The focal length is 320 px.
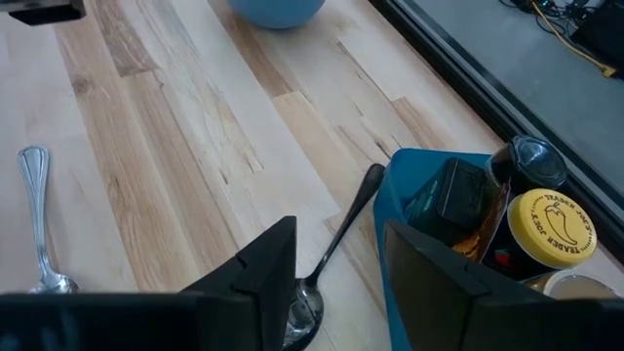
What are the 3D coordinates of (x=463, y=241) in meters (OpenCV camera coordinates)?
(0.107, 0.045, 0.223)

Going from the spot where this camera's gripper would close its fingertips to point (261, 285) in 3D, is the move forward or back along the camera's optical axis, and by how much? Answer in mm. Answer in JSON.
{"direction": "back", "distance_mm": 47}

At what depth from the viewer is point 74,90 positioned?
0.32 m

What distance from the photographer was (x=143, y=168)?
285 millimetres

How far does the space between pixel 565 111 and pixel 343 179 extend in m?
2.12

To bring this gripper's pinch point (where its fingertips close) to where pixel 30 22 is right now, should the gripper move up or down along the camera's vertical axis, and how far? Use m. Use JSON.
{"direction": "up", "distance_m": 0.103}

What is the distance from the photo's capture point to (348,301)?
0.26 metres

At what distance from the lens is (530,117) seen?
69.27 inches

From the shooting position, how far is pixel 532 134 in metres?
0.36

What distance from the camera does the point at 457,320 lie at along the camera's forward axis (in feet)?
0.20

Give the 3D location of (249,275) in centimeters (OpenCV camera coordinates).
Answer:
(-1.3, 2.0, 6.5)

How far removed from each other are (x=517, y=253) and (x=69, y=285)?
299mm

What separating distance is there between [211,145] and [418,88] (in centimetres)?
26.2

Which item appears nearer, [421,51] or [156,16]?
[156,16]

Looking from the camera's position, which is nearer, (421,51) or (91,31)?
(91,31)

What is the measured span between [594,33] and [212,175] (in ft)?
9.39

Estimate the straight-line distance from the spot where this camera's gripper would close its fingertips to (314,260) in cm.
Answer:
16.8

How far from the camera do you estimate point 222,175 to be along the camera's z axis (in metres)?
0.29

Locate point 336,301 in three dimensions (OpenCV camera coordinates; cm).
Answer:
(2.0, 10.0, 25.4)

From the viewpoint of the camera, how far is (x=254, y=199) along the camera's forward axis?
28.7 centimetres

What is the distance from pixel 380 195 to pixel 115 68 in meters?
0.31

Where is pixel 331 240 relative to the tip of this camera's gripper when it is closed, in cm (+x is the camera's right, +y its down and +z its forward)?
(0.7, 3.7, 17.1)

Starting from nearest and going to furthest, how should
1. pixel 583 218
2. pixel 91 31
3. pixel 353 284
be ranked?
1. pixel 583 218
2. pixel 353 284
3. pixel 91 31

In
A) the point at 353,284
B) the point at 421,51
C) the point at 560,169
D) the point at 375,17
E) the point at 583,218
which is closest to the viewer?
the point at 583,218

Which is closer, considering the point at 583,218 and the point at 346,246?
the point at 583,218

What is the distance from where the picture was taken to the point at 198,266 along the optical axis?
251 millimetres

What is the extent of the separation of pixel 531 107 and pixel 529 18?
3.220ft
